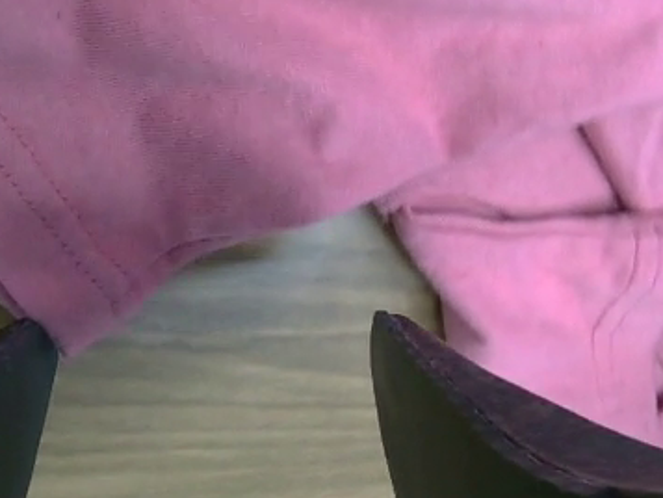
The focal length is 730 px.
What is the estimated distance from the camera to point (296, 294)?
171 mm

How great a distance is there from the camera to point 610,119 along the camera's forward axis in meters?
0.18

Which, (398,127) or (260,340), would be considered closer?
(398,127)

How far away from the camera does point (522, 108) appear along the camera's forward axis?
0.15 m

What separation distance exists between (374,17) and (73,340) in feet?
0.28

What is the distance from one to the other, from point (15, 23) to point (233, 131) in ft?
0.14

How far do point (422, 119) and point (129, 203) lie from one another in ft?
0.20

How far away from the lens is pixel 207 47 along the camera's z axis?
0.12 m

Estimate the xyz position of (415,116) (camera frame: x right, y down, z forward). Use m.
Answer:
(0.016, -0.026, 0.147)

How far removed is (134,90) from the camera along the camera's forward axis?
0.13 metres

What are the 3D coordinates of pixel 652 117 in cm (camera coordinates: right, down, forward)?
(7.7, -3.2, 18.6)

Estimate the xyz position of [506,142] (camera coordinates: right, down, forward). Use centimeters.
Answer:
(3.7, -2.3, 16.3)

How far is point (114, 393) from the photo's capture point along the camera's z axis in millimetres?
159

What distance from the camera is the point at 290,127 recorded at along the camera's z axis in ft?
0.45

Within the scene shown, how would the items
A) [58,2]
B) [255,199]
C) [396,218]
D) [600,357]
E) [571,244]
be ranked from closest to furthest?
[58,2]
[255,199]
[396,218]
[571,244]
[600,357]

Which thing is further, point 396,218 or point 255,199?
point 396,218

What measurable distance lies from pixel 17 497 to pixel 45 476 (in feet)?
0.12

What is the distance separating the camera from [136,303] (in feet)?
0.48

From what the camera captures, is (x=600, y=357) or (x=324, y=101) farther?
(x=600, y=357)

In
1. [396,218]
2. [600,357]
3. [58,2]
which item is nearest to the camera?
[58,2]

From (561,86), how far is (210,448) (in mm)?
117

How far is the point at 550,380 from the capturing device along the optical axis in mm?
218

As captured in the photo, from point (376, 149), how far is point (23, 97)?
0.07 meters
